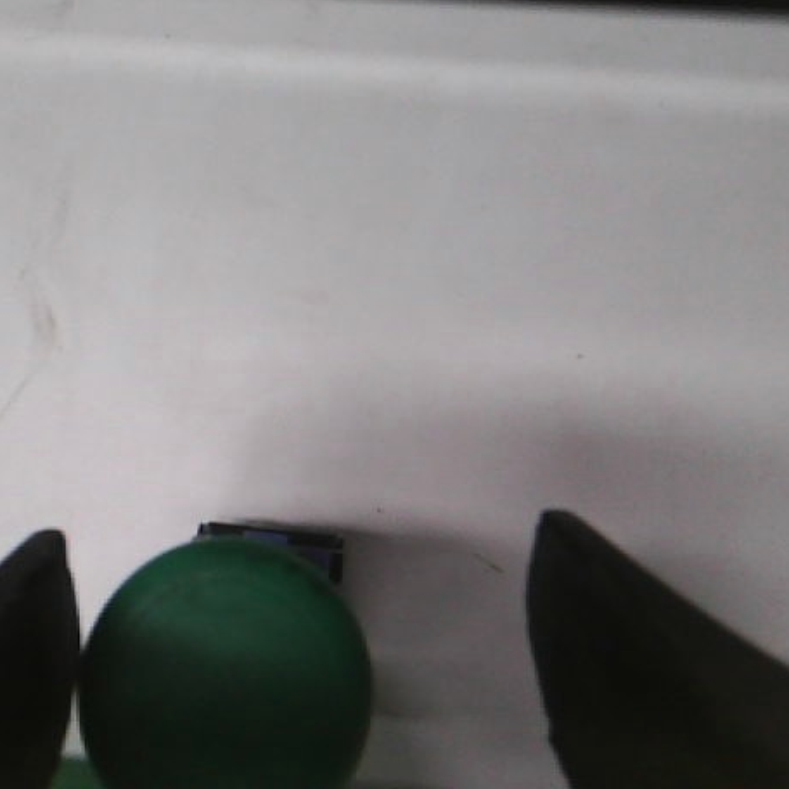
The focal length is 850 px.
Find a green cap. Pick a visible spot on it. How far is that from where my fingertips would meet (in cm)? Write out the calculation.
Where the fingertips would meet: pixel (317, 587), depth ≈ 11.7 cm
Green cap: pixel (225, 670), depth ≈ 11.1 cm
Ahead = object depth - fingertip depth = 11.1 - 11.7 = -0.6 cm
Right of the fingertips ≈ -1.2 cm
Down from the fingertips ≈ 0.9 cm
Distance = √(ahead² + right² + down²) = √((-0.6)² + (-1.2)² + 0.9²) = 1.6 cm
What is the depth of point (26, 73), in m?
0.210
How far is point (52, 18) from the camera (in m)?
0.212
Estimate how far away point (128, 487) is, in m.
0.192
